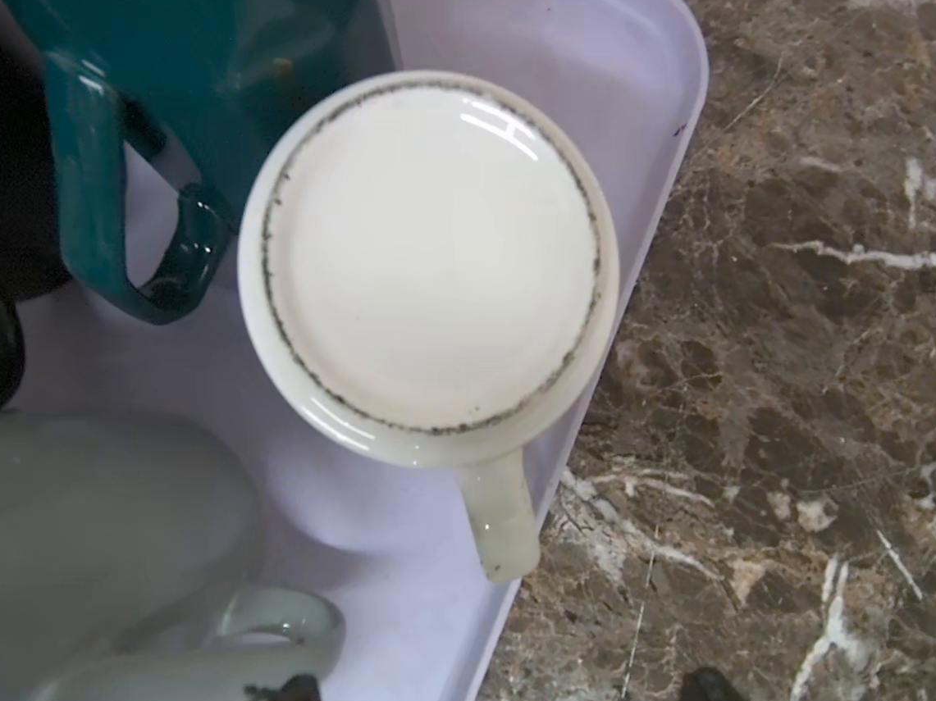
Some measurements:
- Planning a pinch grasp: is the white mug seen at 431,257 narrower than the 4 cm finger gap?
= No.
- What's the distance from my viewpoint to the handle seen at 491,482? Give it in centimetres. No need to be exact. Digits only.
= 12
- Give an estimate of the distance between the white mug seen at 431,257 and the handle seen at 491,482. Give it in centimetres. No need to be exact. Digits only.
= 5
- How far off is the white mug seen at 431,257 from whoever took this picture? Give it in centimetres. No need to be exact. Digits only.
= 11
